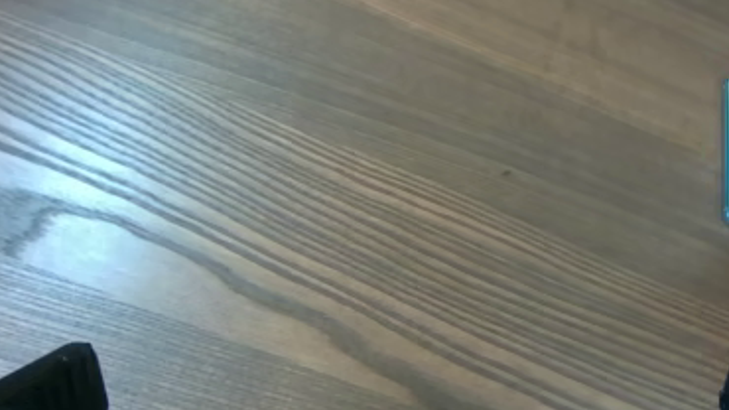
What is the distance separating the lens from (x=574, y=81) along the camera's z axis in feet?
1.711

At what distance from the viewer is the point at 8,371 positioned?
1.287 feet

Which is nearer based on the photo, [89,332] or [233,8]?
[89,332]

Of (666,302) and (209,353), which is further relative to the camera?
(666,302)

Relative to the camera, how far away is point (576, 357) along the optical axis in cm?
44.7

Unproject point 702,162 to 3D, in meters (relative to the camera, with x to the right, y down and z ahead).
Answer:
(0.286, -0.035, 0.516)

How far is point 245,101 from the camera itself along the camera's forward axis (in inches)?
18.40

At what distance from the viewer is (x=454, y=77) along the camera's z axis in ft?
1.648

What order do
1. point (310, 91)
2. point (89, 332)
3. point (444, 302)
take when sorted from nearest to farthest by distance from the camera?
1. point (89, 332)
2. point (444, 302)
3. point (310, 91)

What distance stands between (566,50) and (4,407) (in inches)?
20.68

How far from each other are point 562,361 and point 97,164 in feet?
1.121

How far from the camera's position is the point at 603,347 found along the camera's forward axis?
0.452 metres

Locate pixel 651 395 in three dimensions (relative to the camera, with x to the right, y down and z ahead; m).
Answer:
(0.203, 0.134, 0.446)

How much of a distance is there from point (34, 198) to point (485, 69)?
336 mm

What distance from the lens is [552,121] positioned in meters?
0.504

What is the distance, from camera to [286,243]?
440 millimetres

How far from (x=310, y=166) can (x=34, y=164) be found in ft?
0.581

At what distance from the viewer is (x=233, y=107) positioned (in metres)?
0.465

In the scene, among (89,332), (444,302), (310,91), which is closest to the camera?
(89,332)

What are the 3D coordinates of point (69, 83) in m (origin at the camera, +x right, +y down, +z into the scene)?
(-0.201, -0.084, 0.451)

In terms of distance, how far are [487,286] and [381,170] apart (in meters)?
0.113

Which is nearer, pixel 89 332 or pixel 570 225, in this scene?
pixel 89 332

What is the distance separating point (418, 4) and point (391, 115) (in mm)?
108
